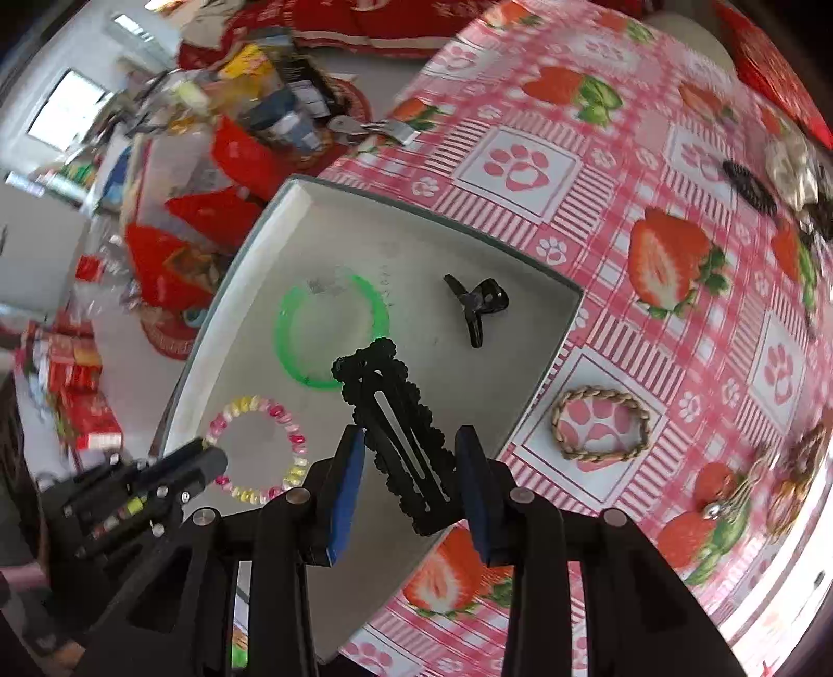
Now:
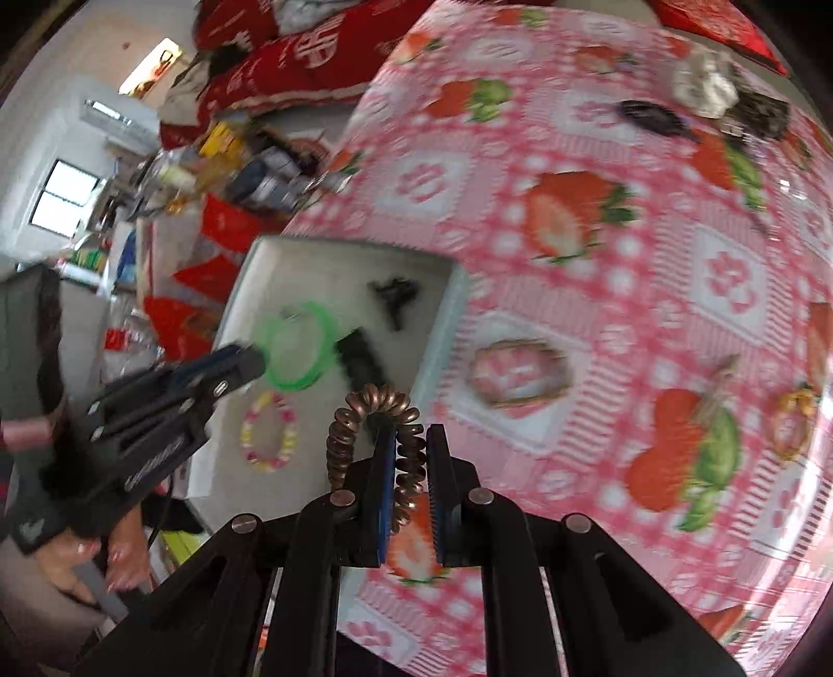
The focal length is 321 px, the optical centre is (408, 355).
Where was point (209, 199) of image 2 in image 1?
[224, 122]
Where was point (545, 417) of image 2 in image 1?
[612, 474]
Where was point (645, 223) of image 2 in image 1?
[731, 296]
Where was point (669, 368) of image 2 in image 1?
[718, 443]
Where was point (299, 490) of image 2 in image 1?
hidden
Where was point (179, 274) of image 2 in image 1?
[172, 202]
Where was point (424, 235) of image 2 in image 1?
[516, 232]
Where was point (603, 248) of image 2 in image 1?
[695, 311]
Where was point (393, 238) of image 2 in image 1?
[475, 224]
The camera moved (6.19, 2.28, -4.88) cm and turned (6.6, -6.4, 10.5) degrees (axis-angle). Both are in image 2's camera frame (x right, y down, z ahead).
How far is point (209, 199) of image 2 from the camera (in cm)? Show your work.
Match in image 1: (224, 122)
Lens distortion: too large to triangulate
Estimated depth ≈ 42.8 cm
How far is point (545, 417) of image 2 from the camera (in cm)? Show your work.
Match in image 1: (612, 474)
Lens distortion: too large to triangulate
Estimated depth ≈ 17.4 cm
